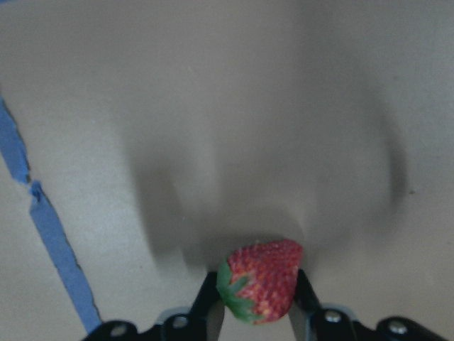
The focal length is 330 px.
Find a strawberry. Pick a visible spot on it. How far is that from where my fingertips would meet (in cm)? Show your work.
Where the fingertips would meet: pixel (253, 290), depth: about 16.0 cm
Strawberry: pixel (256, 284), depth: about 12.7 cm
Ahead = object depth - fingertip depth = 12.7 - 16.0 = -3.3 cm
Right of the fingertips: about -0.1 cm
Down from the fingertips: about -1.4 cm
Distance = sqrt(ahead^2 + right^2 + down^2) = sqrt((-3.3)^2 + (-0.1)^2 + (-1.4)^2) = 3.6 cm
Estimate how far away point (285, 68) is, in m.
0.121
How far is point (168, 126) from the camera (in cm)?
12.3
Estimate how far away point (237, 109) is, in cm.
12.4
